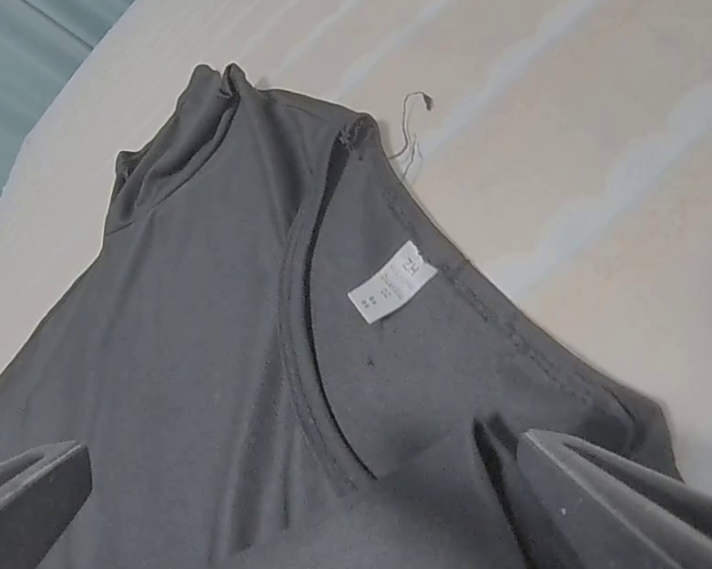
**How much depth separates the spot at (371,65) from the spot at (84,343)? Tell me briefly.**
The spot at (84,343) is farther by 6.8 centimeters.

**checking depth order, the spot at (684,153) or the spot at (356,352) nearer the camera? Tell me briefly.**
It's the spot at (684,153).

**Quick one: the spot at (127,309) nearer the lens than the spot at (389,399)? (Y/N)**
N.

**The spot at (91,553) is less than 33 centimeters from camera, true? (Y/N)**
Y.

